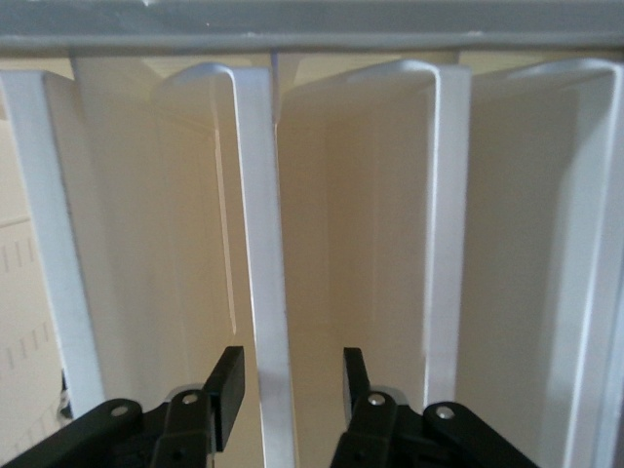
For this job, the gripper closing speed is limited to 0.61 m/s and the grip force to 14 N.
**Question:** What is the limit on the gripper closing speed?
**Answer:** 0.61 m/s

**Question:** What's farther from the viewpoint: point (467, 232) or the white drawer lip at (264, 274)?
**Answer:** Point (467, 232)

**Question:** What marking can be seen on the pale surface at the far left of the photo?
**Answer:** Rows of short dashes

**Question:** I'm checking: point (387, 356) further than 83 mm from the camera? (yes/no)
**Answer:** Yes

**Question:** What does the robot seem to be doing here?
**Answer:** It seems to be moving its gripper up to a row of white compartments.

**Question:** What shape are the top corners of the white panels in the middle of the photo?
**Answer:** Rounded

